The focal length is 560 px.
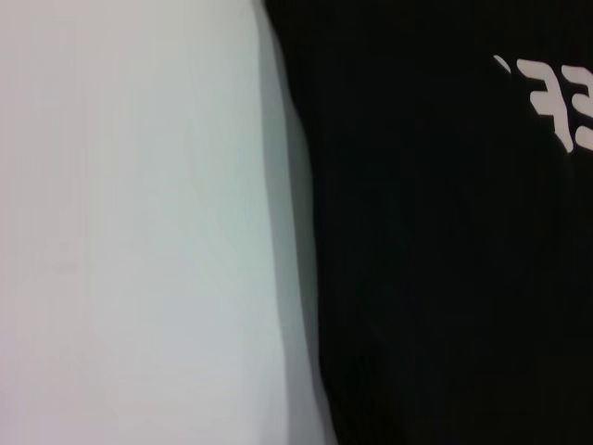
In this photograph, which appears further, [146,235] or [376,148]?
[376,148]

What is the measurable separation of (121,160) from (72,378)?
2.65 inches

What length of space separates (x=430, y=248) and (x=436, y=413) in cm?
6.3

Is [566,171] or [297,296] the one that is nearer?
[297,296]

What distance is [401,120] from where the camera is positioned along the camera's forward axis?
24.0 centimetres

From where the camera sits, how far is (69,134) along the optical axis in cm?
17.4

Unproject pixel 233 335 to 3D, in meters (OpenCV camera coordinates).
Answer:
(-0.019, 0.037, 0.188)

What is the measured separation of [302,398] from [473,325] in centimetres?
8.0

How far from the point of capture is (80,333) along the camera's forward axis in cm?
16.2

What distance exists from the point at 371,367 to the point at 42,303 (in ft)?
0.362

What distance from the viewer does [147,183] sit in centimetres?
18.3

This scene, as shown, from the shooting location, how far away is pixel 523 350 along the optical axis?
24.0 centimetres

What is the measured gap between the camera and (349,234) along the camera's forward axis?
0.213 metres

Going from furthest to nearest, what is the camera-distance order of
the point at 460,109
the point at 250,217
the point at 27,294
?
1. the point at 460,109
2. the point at 250,217
3. the point at 27,294

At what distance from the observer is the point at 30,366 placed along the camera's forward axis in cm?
15.5

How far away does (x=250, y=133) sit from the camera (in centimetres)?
20.9

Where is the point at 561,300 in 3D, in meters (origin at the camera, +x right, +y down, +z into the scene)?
(0.124, 0.035, 0.262)

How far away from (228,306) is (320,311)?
0.120ft

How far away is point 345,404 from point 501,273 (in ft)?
0.318

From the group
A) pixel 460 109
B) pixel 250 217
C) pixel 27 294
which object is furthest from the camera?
pixel 460 109

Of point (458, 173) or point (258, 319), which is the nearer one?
point (258, 319)

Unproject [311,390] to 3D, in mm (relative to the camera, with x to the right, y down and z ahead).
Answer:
(8, 58, 199)

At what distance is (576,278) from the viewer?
0.272 metres
